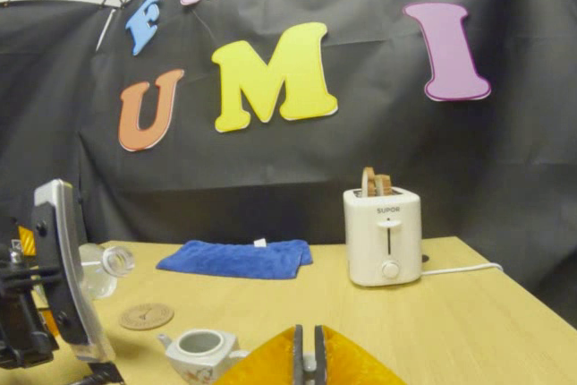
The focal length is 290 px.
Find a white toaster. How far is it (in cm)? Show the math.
Location: (384, 216)
Opposite edges: (345, 238), (420, 235)
Span in pixels = sqrt((420 - 345)**2 + (238 - 235)**2) = 75 px
Actual span ~ 12.4 cm
Distance = focal length * actual span / span in pixels = 290 * 12.4 / 75 = 47.9 cm
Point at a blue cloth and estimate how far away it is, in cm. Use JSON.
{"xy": [241, 260], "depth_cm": 63.2}
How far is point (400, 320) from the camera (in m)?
0.354
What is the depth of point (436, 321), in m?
0.333
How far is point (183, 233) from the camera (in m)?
0.902
